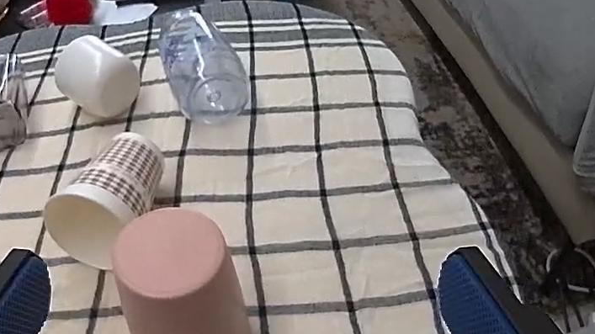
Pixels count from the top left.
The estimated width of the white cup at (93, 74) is eighty-seven millimetres.
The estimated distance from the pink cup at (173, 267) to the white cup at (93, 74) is two hundred seventy-nine millimetres.
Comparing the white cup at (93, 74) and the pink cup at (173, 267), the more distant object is the white cup.
